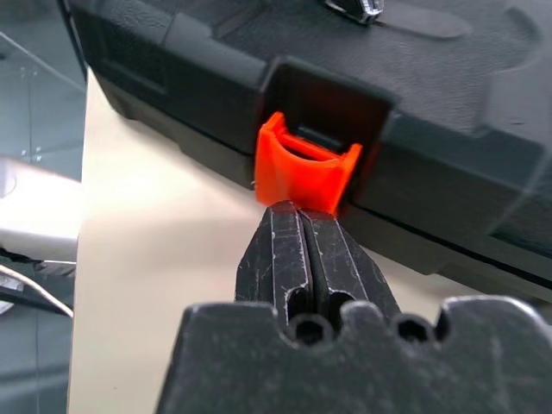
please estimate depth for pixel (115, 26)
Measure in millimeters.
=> Its depth is about 119 mm.
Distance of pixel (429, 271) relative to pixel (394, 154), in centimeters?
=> Best guess: 5.2 cm.
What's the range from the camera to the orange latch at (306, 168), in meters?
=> Approximately 0.095 m.
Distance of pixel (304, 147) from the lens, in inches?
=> I'd say 4.1 in.
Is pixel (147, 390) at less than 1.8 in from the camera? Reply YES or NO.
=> NO.
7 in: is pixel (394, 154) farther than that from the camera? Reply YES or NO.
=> NO.
